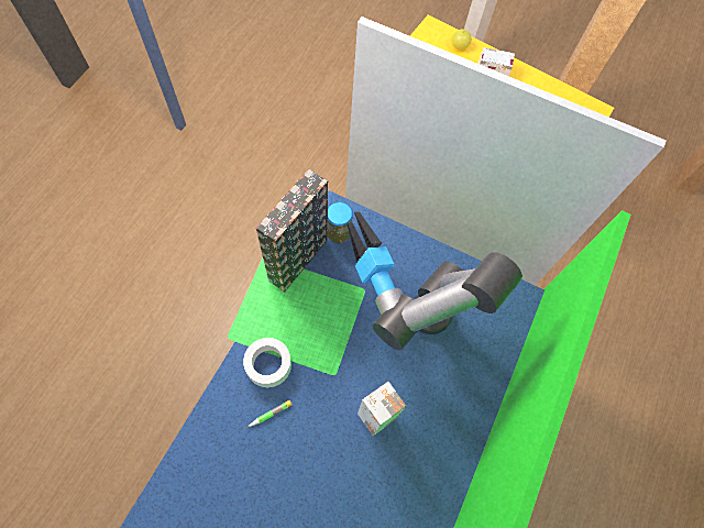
The nearer to the camera, of the can @ [339, 221] and point [191, 388], is the can @ [339, 221].
Of the pair point [647, 508] and point [312, 199], the one farther out is point [647, 508].
Depth comparison of point [356, 241] and point [246, 261]: the farther is point [246, 261].
From the viewpoint of this photo, the box @ [295, 230] is 4 feet away.
Relative to the camera, point [399, 345] sits at a depth of 4 feet.
